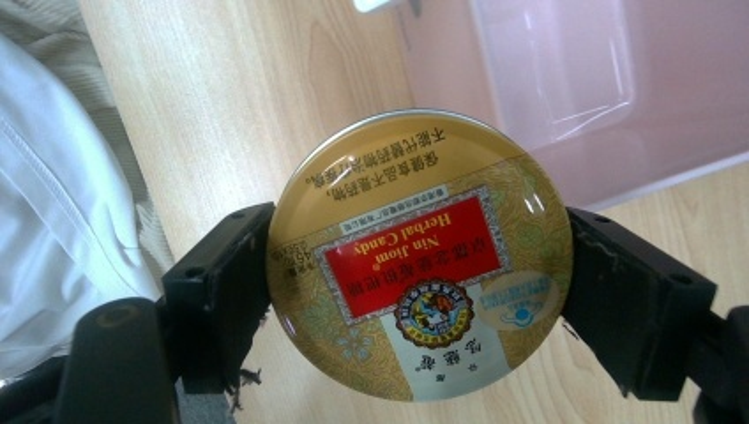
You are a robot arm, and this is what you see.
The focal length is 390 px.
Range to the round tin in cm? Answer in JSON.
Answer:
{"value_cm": 8.0}
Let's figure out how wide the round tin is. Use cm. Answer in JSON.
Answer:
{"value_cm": 6.5}
